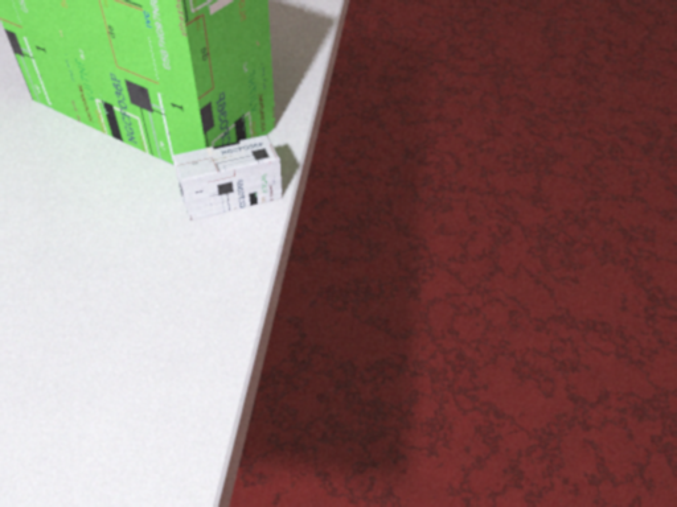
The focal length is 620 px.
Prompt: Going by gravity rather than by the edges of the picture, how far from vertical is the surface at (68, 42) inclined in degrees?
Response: 0°

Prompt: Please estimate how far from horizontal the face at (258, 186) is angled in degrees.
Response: 90°

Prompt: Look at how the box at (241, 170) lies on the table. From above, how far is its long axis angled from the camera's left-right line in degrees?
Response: 22°

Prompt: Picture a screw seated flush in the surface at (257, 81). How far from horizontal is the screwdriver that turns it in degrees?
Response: 0°

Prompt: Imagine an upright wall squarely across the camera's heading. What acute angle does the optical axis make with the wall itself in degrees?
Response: 42°

